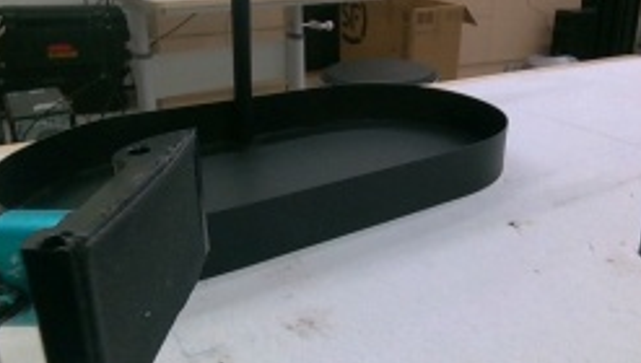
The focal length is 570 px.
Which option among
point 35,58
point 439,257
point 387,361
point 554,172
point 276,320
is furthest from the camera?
point 35,58

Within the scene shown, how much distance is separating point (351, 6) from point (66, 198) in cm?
232.3

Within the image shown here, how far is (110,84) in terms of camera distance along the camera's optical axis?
2569mm

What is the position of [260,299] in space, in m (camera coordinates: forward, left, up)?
(0.235, 0.023, -0.047)

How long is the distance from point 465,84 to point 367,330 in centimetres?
39.7

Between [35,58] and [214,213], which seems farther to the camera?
[35,58]

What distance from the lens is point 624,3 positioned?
4.314 ft

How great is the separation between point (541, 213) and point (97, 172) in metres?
0.258

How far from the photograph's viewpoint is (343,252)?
26.6 cm

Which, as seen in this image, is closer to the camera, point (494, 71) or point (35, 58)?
point (35, 58)

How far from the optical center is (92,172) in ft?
1.145

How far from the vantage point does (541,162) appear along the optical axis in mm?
363

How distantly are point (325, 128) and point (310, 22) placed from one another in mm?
1912

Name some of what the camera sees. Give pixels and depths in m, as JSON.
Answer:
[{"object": "tray", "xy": [364, 175], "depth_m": 0.269}]

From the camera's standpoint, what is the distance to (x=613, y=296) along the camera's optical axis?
0.742 ft

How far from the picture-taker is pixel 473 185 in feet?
1.035

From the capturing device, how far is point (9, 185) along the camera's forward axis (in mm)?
301

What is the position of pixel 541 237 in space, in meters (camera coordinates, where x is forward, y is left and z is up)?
(0.271, -0.109, -0.027)
